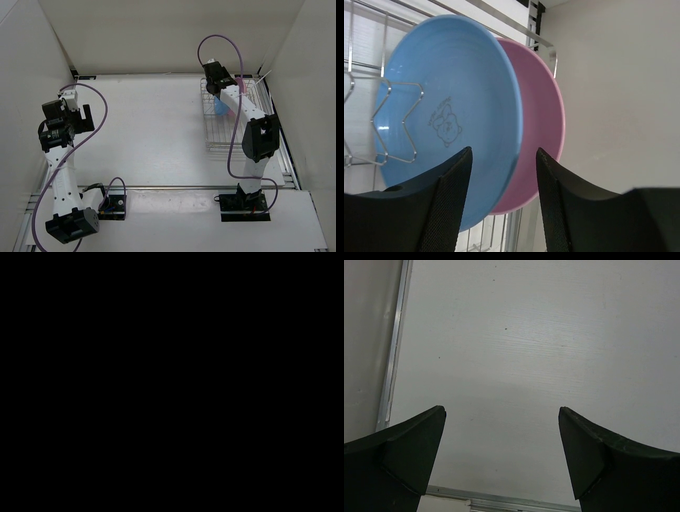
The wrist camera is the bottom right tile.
Does the metal rail seen at (394, 349) lie left or right of the jaws?
A) left B) right
Answer: A)
how much further does the gripper need to advance to be level with the metal rail seen at (394, 349)
A) 13.9 inches B) 33.3 inches C) 21.5 inches D) 8.9 inches
Answer: D)
